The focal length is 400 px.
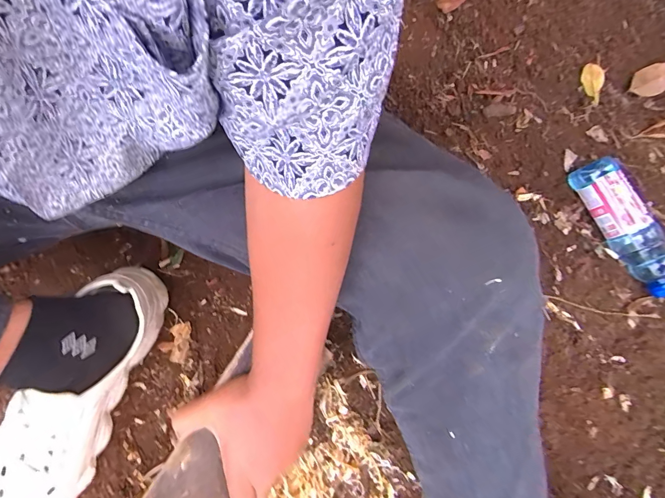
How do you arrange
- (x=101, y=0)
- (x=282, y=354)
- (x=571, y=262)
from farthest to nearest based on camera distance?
(x=571, y=262) > (x=282, y=354) > (x=101, y=0)

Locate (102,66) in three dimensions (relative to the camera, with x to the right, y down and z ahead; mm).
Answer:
(-119, -94, 196)

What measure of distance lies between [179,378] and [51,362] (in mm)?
151

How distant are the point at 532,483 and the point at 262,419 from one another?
0.28 meters

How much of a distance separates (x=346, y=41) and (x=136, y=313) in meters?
0.37

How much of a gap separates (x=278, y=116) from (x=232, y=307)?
0.37 metres

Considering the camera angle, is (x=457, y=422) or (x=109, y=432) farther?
(x=109, y=432)

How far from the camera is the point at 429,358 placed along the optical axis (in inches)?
13.88

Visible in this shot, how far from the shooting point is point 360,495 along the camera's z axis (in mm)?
511

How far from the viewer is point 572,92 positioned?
30.36 inches

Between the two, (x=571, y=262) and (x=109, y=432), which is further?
(x=571, y=262)

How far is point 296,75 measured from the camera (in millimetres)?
187

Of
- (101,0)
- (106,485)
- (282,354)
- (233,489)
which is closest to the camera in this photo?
(101,0)

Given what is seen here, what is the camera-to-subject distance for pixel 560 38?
30.51 inches

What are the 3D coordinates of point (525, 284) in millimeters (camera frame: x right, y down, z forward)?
(155, 29, 338)

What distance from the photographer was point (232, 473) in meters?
0.36

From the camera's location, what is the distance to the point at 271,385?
13.16 inches

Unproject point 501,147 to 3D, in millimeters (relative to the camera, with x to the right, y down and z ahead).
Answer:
(278, -169, 691)

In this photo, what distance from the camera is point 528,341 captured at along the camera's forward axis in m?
0.36

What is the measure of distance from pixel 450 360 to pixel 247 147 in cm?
24.0

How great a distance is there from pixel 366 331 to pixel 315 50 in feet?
0.85

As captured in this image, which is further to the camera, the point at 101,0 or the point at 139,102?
the point at 139,102

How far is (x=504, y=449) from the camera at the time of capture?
388 mm
